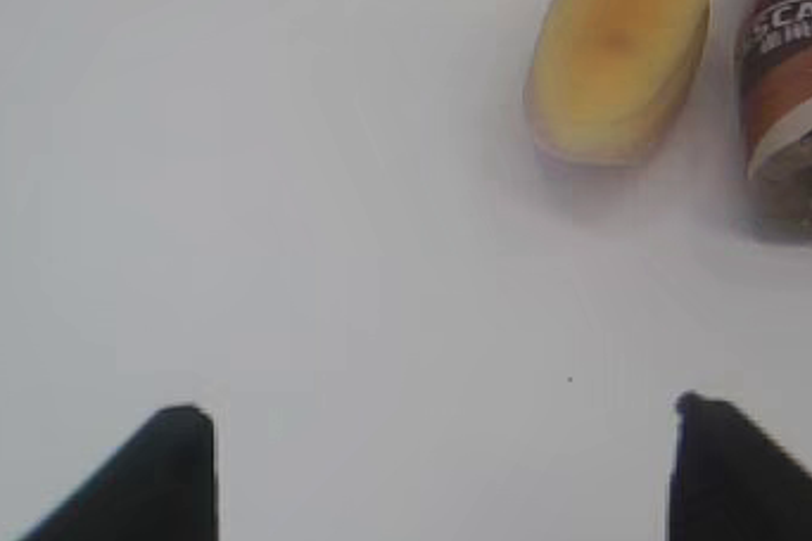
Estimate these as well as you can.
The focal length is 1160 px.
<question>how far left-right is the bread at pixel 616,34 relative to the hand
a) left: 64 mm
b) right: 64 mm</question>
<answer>b)</answer>
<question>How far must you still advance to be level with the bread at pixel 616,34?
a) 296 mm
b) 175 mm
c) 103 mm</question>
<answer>a)</answer>
